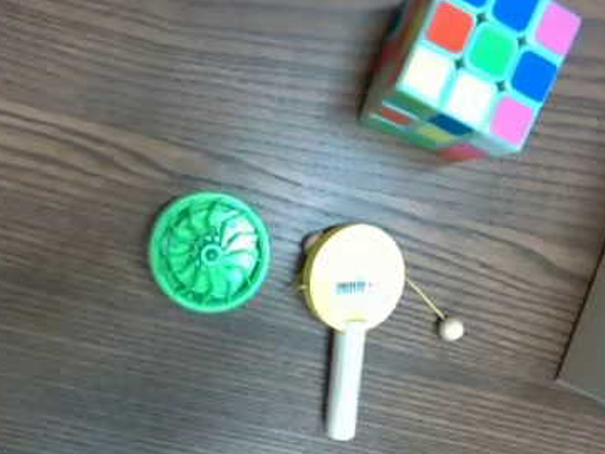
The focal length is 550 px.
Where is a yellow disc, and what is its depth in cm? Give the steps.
Location: (354, 265)
Opposite edges: (353, 225), (353, 320)
Size in pixels = 320 − 225 = 95 px
Physical size ≈ 4.4 cm
Distance = focal length × physical size ÷ size in pixels = 550 × 4.4 ÷ 95 = 25.5 cm
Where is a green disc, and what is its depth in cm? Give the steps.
Location: (210, 247)
Opposite edges: (149, 252), (268, 252)
Size in pixels = 268 − 149 = 119 px
Physical size ≈ 5.0 cm
Distance = focal length × physical size ÷ size in pixels = 550 × 5.0 ÷ 119 = 23.1 cm
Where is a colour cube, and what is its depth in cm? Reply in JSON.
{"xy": [478, 44], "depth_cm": 20.2}
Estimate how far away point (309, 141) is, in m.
0.25
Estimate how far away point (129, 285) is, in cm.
25.1
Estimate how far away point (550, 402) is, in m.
0.29
